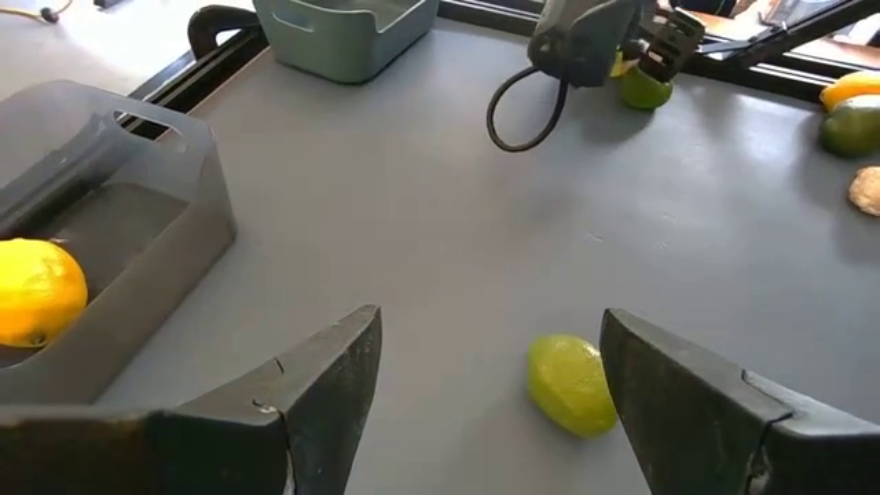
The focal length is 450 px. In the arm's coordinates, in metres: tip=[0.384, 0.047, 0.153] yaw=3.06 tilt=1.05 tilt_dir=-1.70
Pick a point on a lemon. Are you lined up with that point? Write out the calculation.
Lemon: at (569, 392)
Going straight down, the gripper lands at: (442, 486)
Gap right in the image ≈ 0.064 m
Gap up in the image ≈ 0.037 m
Image right, in the arm's axes = (cos(yaw), sin(yaw)) = (cos(3.06), sin(3.06)) = (-0.997, 0.082)
Image up, in the arm's axes = (-sin(yaw), cos(yaw)) = (-0.082, -0.997)
Move = gap right × image right + gap up × image up = 0.064 × (-0.997, 0.082) + 0.037 × (-0.082, -0.997) = (-0.067, -0.032) m
Goal = tip + move = (0.384, 0.047) + (-0.067, -0.032) = (0.317, 0.015) m
Length of the move = √((-0.067)² + (-0.032)²) = 0.074 m
Lined up (within 0.02 m)? 0.074 ≥ 0.02, so no
